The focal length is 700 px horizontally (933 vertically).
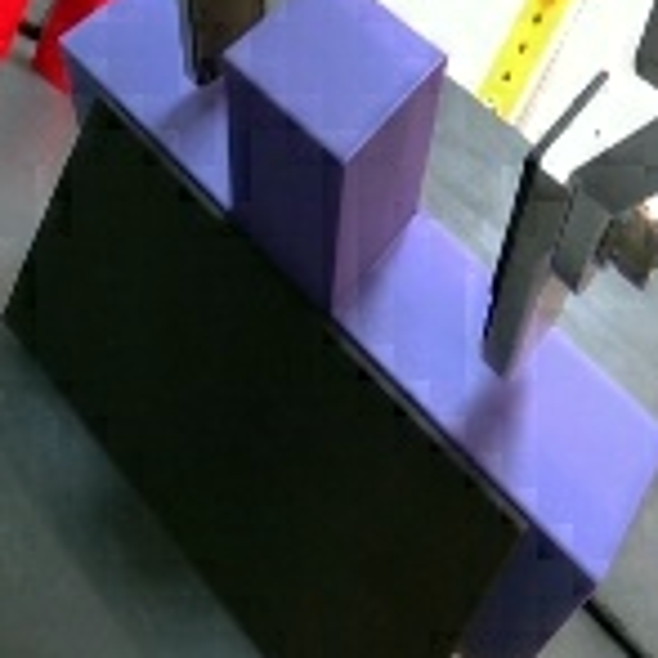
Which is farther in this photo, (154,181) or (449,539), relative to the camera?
(154,181)

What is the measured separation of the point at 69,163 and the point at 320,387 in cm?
7.6

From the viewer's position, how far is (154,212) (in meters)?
0.16

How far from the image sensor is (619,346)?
40.7 centimetres

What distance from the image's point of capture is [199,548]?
0.15m

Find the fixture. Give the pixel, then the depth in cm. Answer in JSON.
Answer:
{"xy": [243, 476], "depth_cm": 14.7}

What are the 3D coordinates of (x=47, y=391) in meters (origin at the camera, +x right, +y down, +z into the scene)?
(-0.066, 0.011, 0.162)

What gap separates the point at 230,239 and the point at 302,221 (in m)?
0.02

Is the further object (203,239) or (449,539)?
(203,239)

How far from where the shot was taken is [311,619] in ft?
0.46

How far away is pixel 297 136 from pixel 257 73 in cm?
1.2

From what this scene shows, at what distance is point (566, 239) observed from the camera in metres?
0.10

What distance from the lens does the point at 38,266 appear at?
0.17m

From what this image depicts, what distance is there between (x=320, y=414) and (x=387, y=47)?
5.5 cm

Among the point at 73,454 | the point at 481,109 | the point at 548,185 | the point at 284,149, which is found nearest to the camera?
the point at 548,185

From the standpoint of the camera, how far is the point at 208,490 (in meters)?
0.15

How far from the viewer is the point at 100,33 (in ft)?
0.58

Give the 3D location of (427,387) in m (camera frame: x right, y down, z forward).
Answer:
(0.019, 0.009, 0.139)
